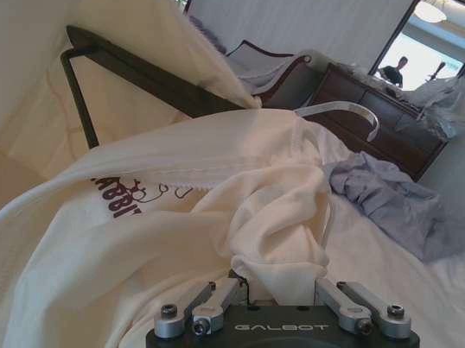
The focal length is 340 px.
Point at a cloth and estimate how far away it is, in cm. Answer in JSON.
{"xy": [406, 209], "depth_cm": 92.3}
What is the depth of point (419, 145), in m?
2.567
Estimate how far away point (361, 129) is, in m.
2.766
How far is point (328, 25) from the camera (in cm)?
316.7
